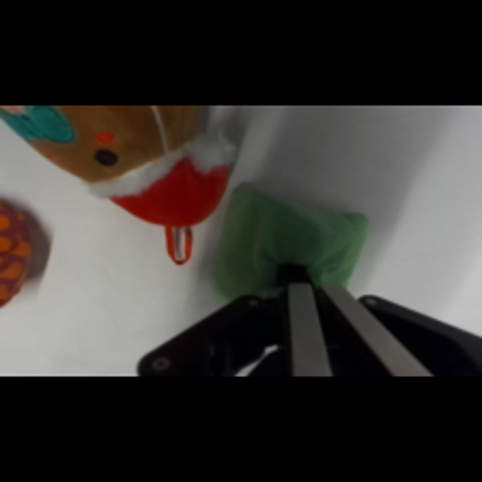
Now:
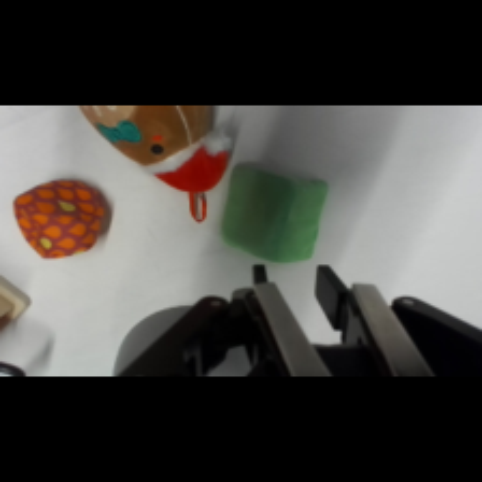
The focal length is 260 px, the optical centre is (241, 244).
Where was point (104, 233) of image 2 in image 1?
[35, 277]
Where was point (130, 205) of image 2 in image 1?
[77, 238]
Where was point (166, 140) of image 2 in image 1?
[122, 143]
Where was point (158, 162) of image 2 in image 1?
[111, 178]
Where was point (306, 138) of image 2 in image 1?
[338, 153]
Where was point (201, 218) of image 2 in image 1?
[183, 260]
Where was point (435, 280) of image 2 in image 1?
out of view
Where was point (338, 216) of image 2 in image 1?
[375, 260]
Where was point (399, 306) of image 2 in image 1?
on the gripper
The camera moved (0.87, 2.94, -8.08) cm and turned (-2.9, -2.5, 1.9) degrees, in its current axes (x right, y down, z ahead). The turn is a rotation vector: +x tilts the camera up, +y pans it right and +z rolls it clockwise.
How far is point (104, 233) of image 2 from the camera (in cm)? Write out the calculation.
Match in image 1: (35, 277)
Lens distortion: small
Corrected for the turn = (35, 277) rotated by (2.9, 2.5, -1.9) degrees = (55, 269)
Disparity in x = 55 − 104 = -49 px
Pixels from centre = 55 − 241 = -186 px
Depth = (focal length × move right − pixels from centre × move ahead) ÷ disparity = (260 × 0.87 − (-186) × (-8.08)) ÷ (-49) = (226.2 − 1502.88) ÷ (-49) = -1276.68 ÷ (-49) = 26.1 cm
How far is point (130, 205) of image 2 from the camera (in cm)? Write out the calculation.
Match in image 1: (77, 238)
Lens distortion: small
Corrected for the turn = (77, 238) rotated by (2.9, 2.5, -1.9) degrees = (92, 230)
Disparity in x = 92 − 130 = -38 px
Pixels from centre = 92 − 241 = -149 px
Depth = (focal length × move right − pixels from centre × move ahead) ÷ disparity = (260 × 0.87 − (-149) × (-8.08)) ÷ (-38) = (226.2 − 1203.92) ÷ (-38) = -977.72 ÷ (-38) = 25.7 cm
